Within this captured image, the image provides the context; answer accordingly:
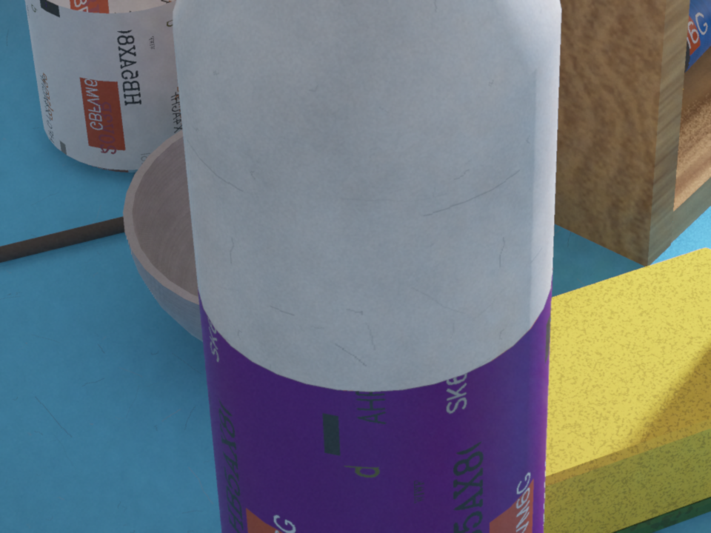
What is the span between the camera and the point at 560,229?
0.831 m

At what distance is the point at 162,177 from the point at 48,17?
74mm

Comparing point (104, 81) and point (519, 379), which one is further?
point (104, 81)

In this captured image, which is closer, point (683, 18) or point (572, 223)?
point (683, 18)

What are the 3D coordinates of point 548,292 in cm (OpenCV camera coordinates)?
(4.7, 0.6, 57.3)

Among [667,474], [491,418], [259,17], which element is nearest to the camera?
[259,17]

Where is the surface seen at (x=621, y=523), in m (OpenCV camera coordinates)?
(0.080, 0.078, 0.710)

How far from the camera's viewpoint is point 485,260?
534 millimetres

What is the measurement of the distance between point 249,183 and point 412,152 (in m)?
0.039

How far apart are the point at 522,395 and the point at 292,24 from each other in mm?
127

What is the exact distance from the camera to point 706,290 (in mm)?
744

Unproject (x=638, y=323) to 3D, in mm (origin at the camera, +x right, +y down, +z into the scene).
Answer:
(88, 18, 733)

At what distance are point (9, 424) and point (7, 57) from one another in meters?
0.205

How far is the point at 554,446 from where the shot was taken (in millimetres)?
694

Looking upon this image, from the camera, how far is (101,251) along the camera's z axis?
829 millimetres

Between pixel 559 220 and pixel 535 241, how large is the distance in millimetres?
284

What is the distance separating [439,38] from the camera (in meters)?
0.497

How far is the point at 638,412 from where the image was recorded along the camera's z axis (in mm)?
703

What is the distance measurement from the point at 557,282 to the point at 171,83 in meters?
0.154

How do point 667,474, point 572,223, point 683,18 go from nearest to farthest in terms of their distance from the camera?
1. point 667,474
2. point 683,18
3. point 572,223

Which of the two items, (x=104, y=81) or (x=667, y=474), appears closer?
(x=667, y=474)

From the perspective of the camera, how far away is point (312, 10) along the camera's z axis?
49.5 centimetres

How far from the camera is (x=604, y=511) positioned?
703mm
